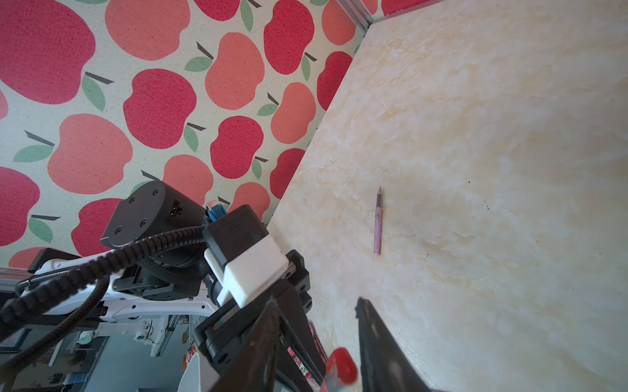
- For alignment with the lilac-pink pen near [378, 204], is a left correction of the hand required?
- nope
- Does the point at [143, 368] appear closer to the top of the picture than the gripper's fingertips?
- nope
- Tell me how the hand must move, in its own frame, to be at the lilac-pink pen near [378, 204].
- right by 121 mm, down by 132 mm and forward by 299 mm
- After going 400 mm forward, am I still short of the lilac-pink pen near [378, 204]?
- nope
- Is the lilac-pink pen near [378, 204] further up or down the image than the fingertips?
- up
